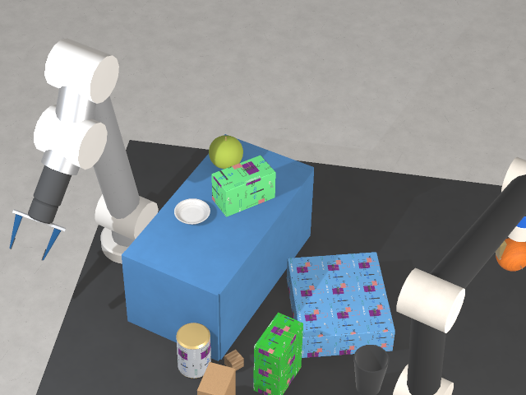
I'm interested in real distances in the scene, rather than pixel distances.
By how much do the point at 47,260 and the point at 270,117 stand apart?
1.08 m

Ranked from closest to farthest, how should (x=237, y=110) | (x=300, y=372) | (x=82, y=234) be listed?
1. (x=300, y=372)
2. (x=82, y=234)
3. (x=237, y=110)

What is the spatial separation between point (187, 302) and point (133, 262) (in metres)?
0.15

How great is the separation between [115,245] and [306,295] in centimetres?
49.1

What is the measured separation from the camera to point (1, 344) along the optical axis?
4028 mm

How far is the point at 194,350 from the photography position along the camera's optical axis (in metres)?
2.71

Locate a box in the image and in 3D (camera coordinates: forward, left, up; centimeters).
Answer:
[243,185], at (279.1, 4.3, 2.7)

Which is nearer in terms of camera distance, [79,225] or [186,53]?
[79,225]

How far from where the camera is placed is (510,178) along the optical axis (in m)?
2.74

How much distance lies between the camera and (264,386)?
8.952 feet

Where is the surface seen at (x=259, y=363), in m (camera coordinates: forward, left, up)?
(2.683, 0.008, -0.355)

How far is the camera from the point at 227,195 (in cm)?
278.3

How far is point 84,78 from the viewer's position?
8.254 ft

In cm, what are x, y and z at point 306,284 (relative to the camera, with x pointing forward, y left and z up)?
(289.0, -10.1, -20.0)

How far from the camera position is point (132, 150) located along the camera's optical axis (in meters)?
3.32

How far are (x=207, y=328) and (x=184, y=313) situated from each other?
63mm

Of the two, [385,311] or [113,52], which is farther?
[113,52]

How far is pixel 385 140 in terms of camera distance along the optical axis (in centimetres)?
475.9
